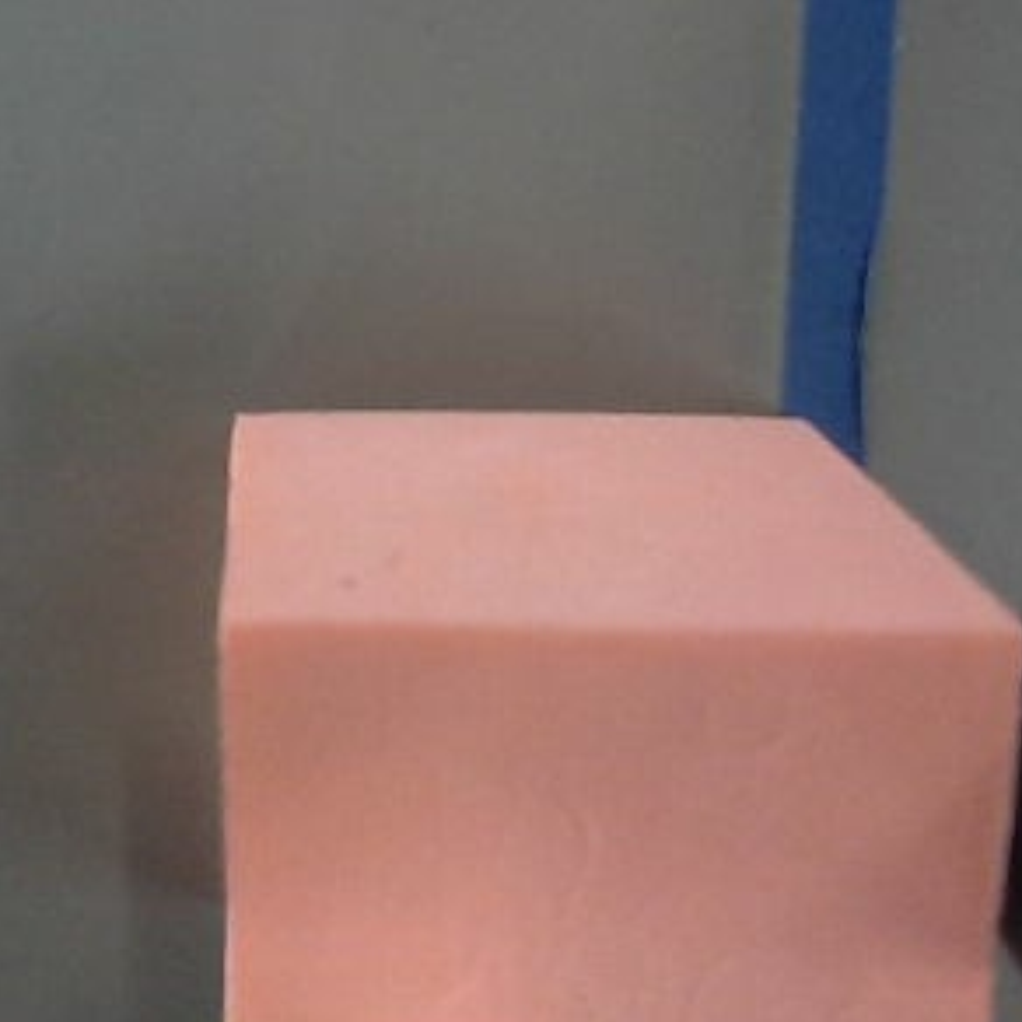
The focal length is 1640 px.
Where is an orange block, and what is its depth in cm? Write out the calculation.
Location: (624, 722)
Endpoints: (225, 764), (1013, 764)
Size in pixels = 1013 - 225 = 788 px
Actual size ~ 6.0 cm
Depth = focal length * actual size / size in pixels = 1640 * 6.0 / 788 = 12.5 cm
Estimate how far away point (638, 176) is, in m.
0.178
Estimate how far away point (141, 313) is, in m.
0.180
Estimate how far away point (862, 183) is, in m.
0.179
